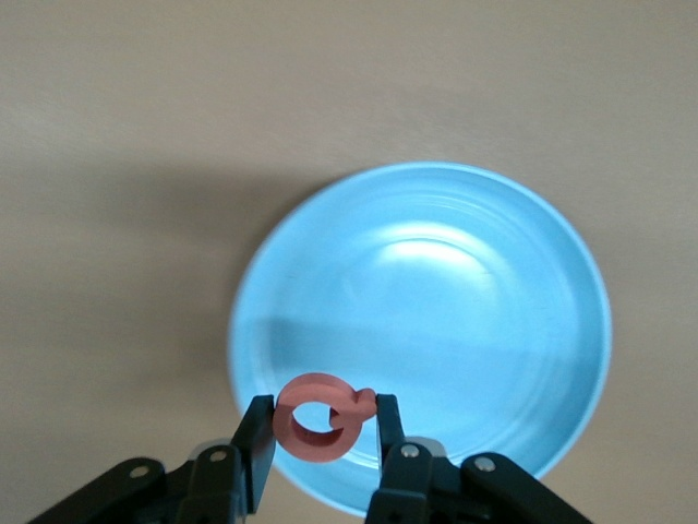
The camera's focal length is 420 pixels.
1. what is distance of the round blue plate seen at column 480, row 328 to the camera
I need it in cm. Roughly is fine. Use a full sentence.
In this image, the depth of the round blue plate seen at column 480, row 328 is roughly 24 cm.
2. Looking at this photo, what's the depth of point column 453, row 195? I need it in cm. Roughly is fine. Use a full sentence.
From the lens, point column 453, row 195 is about 22 cm away.
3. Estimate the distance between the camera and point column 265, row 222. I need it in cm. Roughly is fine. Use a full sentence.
From the look of it, point column 265, row 222 is 23 cm from the camera.
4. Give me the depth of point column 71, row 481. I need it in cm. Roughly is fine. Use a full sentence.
From where the picture was taken, point column 71, row 481 is about 25 cm away.
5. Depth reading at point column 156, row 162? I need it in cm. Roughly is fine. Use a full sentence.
Along the camera's viewing axis, point column 156, row 162 is 22 cm out.
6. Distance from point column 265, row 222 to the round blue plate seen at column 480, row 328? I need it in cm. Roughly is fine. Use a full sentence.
The segment joining the round blue plate seen at column 480, row 328 and point column 265, row 222 has a length of 13 cm.
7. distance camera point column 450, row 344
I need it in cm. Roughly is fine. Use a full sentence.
The depth of point column 450, row 344 is 24 cm.
